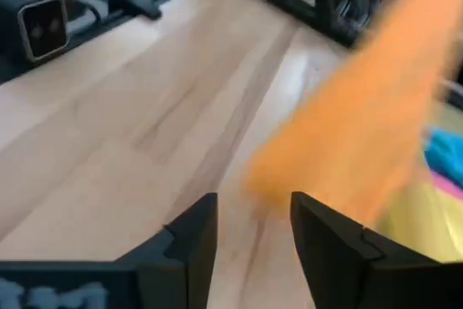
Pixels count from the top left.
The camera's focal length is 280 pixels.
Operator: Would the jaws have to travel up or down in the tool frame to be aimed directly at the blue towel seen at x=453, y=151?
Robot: Move the gripper down.
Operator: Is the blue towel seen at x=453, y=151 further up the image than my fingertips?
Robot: Yes.
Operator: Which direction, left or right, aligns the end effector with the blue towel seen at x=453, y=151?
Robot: My answer: right.
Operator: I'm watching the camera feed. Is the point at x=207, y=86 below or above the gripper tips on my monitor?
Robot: The point at x=207, y=86 appears above the gripper tips in the photo.
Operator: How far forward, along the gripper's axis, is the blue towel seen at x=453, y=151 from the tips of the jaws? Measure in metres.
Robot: Still 0.213 metres.
